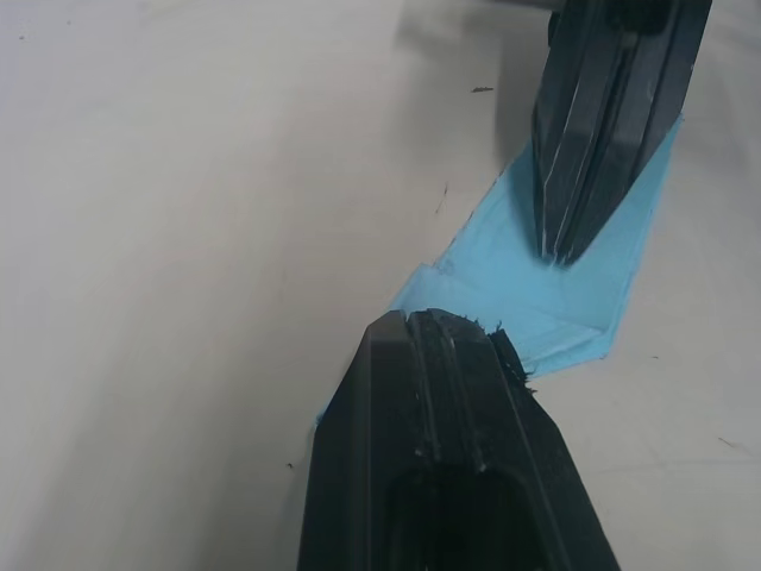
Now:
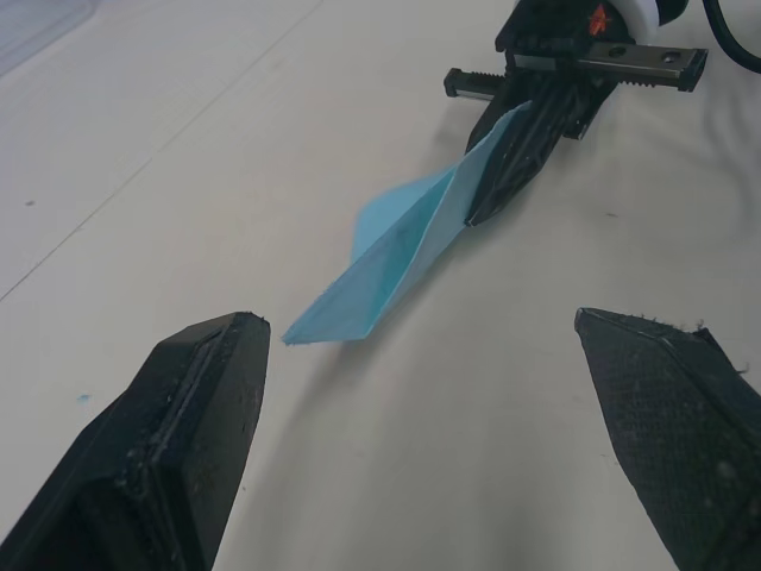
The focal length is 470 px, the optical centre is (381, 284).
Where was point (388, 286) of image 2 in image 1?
moved
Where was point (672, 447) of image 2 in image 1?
on the gripper
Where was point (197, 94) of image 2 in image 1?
out of view
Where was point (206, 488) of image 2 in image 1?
on the gripper
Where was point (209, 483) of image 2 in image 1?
on the gripper
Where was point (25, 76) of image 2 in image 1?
out of view
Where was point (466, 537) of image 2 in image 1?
out of view
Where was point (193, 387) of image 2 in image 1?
on the gripper
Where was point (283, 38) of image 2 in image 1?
out of view
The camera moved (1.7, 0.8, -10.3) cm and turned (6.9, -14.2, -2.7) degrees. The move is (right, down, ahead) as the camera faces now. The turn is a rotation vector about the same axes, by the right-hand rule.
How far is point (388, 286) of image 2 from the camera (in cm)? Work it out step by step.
Same point in image 1: it moved, so can't triangulate
Depth by eye ≈ 19.6 cm
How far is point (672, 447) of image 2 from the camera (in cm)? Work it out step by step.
Same point in image 1: it moves with the camera, so can't triangulate
Depth by eye ≈ 7.0 cm
